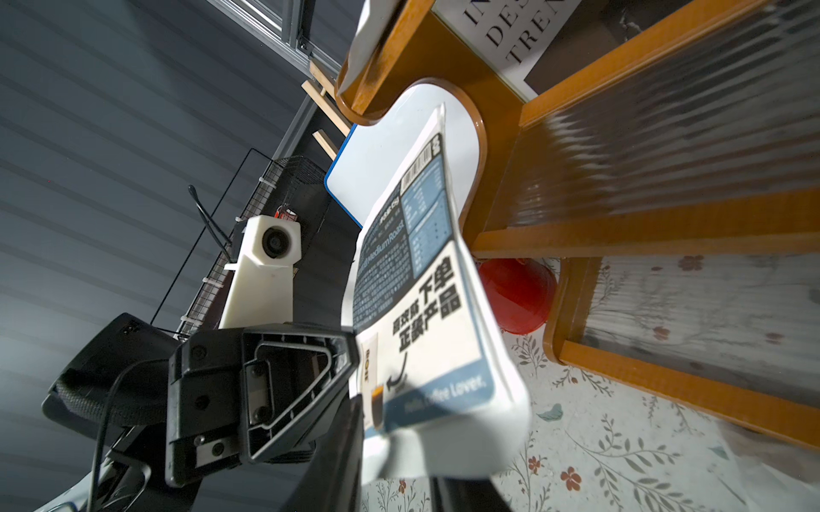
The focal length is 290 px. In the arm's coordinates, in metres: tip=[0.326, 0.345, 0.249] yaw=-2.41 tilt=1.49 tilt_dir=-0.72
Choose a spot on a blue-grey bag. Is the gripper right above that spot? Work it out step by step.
Blue-grey bag: at (417, 287)
Going straight down, the gripper lands at: (399, 414)
Offset right in the image ≈ 0.030 m
Offset up in the image ≈ 0.023 m
Image right, in the arm's axes = (cos(yaw), sin(yaw)) = (cos(-2.41), sin(-2.41)) = (-0.744, -0.668)
Image up, in the arm's axes = (-sin(yaw), cos(yaw)) = (0.668, -0.744)
Move = offset right * image right + offset up * image up = 0.030 * (-0.744, -0.668) + 0.023 * (0.668, -0.744) = (-0.007, -0.037) m
New position = tip + move = (0.326, 0.345) + (-0.007, -0.037) = (0.319, 0.308) m
Length of the move = sqrt((-0.007)^2 + (-0.037)^2) = 0.038 m
Lined up (within 0.02 m)? 0.038 >= 0.02, so no
